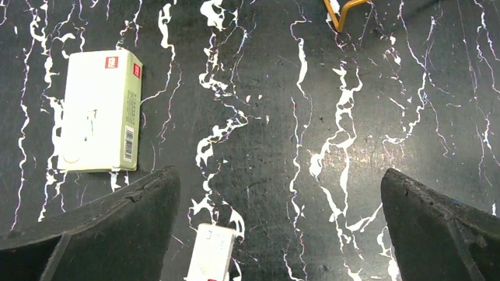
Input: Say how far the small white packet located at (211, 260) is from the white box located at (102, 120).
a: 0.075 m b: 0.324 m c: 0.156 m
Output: c: 0.156 m
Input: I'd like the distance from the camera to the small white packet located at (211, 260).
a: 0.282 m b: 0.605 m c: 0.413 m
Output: a: 0.282 m
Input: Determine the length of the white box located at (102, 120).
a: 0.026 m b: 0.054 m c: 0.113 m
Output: c: 0.113 m
